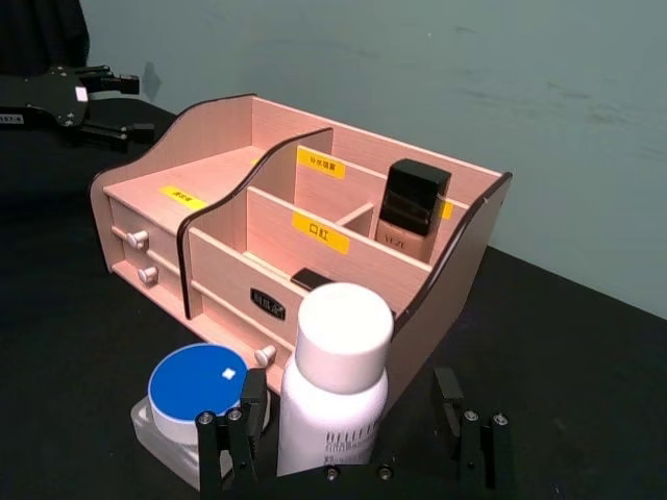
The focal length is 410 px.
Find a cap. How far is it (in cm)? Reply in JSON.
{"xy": [346, 320], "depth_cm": 14.5}
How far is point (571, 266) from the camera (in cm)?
45.9
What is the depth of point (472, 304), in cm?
39.2
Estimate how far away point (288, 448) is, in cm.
17.4
